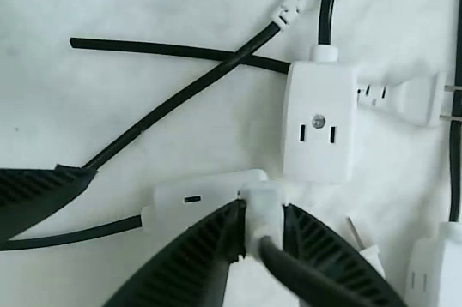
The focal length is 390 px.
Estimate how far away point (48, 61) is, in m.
0.188
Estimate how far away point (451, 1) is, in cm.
18.0
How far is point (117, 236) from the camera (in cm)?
17.8
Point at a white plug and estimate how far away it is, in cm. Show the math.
Location: (319, 113)
Edge pixels: (314, 181), (325, 46)
Span in the image = √((325 - 314)² + (181 - 46)²) = 135 px
Physical span ≈ 5.5 cm
Depth = focal length × physical span / span in the image = 390 × 5.5 / 135 = 15.9 cm
